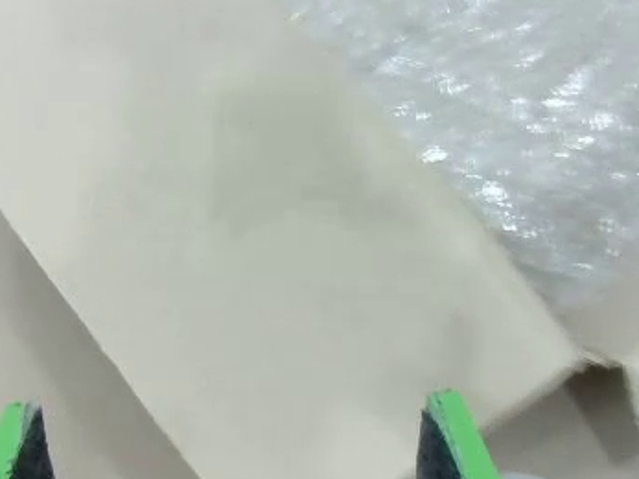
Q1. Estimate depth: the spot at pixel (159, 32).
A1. Approximately 20.4 centimetres.

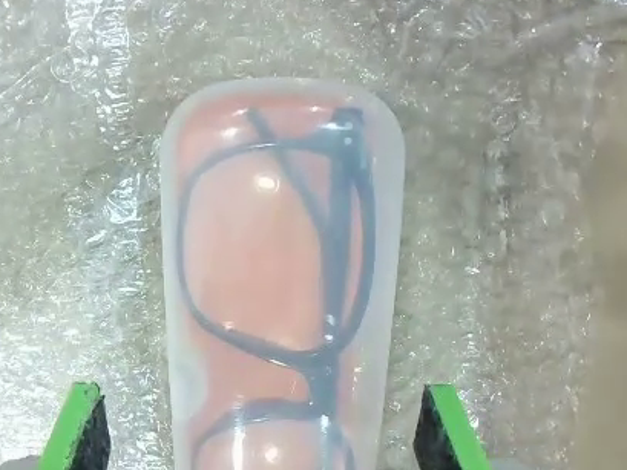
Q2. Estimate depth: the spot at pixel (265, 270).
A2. Approximately 14.3 centimetres.

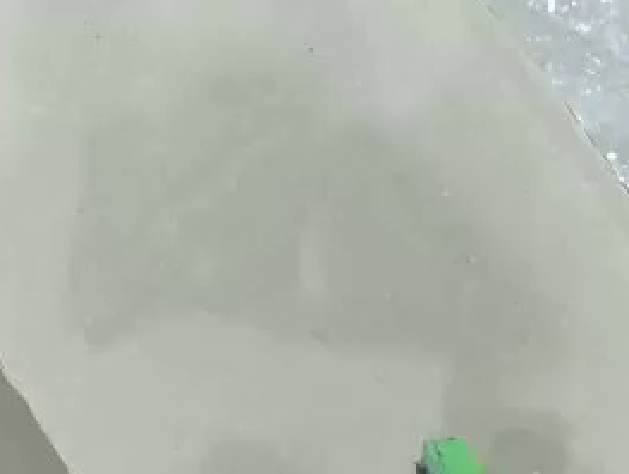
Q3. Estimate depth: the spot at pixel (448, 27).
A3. Approximately 15.0 centimetres.

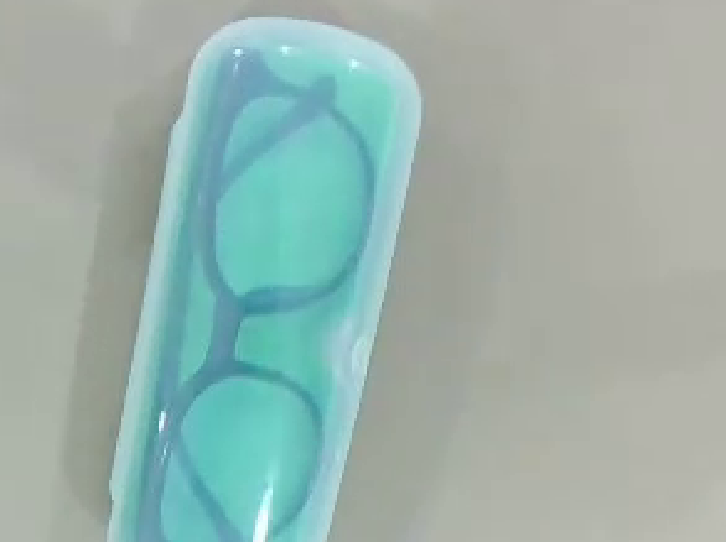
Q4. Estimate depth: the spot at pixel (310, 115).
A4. Approximately 22.6 centimetres.

